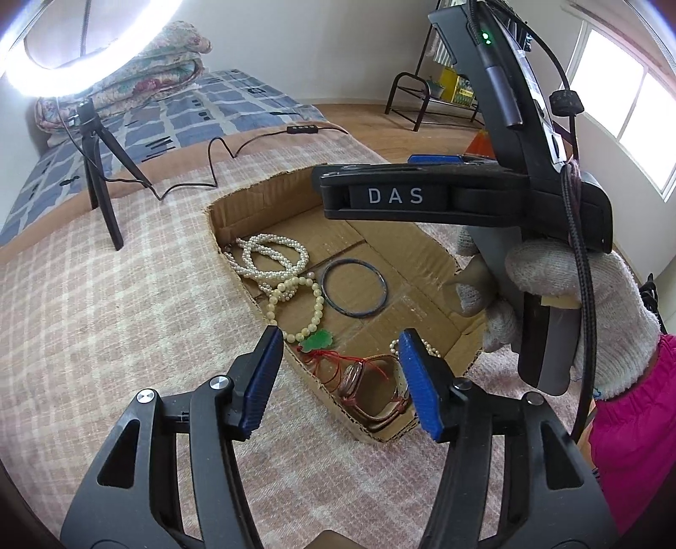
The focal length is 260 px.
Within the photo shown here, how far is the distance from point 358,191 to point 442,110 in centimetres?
265.9

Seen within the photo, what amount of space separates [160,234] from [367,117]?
66.15 inches

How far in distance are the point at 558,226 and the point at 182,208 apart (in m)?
0.384

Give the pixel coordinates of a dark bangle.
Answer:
[353, 287]

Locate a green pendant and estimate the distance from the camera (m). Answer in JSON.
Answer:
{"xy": [319, 340], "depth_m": 0.228}

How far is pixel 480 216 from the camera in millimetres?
74

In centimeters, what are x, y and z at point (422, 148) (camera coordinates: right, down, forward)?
(49.9, -70.9, 139.7)

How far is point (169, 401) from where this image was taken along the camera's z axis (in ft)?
0.213

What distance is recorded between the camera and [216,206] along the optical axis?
0.234 meters

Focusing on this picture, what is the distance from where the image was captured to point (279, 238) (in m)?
0.280

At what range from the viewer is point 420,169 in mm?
83

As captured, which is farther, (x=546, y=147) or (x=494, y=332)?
(x=494, y=332)

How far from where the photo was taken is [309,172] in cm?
29.6

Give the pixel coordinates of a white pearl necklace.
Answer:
(270, 255)

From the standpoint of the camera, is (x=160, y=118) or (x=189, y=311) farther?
(x=160, y=118)

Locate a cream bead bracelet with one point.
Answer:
[314, 308]

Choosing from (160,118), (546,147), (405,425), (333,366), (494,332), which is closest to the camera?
(546,147)

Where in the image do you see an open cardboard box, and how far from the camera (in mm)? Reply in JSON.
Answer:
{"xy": [427, 257], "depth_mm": 263}

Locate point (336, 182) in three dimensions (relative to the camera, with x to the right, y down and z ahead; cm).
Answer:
(-0.1, -3.2, 9.5)

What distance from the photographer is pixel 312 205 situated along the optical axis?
331 mm

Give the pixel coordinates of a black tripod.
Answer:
(99, 178)

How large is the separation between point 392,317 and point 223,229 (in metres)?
0.200

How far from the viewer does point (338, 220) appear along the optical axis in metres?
0.325
